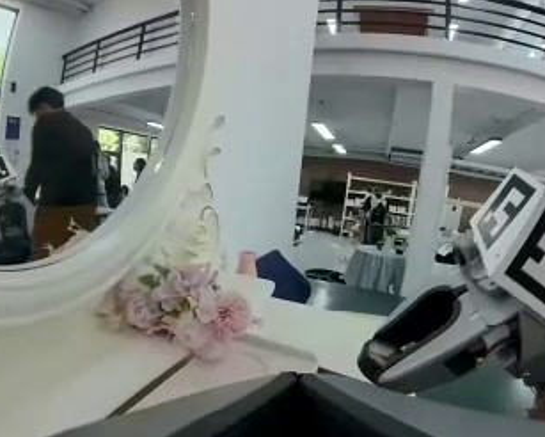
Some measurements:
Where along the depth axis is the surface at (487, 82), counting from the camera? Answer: approx. 217.3 cm
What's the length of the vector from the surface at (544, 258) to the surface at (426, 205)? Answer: approx. 283.7 cm
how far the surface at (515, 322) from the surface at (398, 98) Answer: approx. 368.5 cm
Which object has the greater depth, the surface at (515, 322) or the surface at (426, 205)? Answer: the surface at (426, 205)
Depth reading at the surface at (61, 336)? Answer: approx. 24.5 cm
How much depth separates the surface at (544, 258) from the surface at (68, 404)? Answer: approx. 6.7 cm
